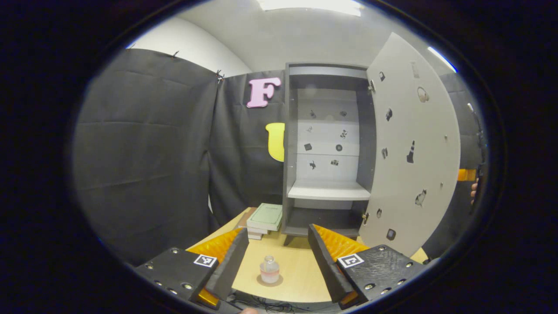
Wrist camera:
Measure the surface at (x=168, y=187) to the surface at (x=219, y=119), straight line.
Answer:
30.0in
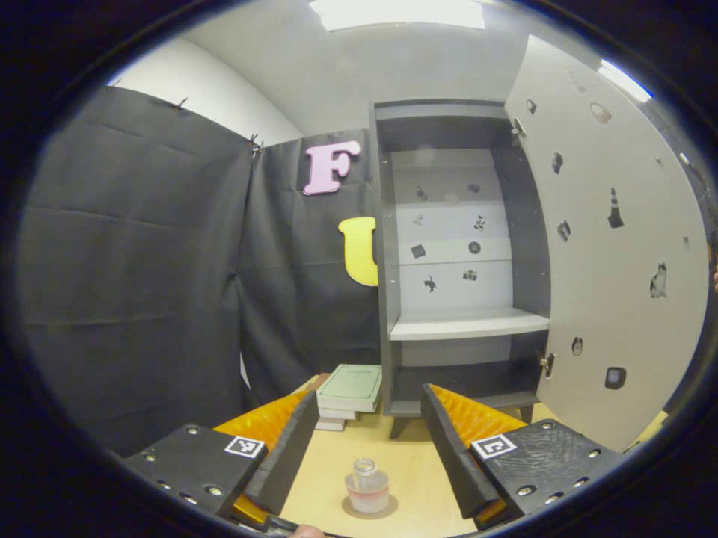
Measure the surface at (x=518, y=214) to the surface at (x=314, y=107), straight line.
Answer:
96.3in
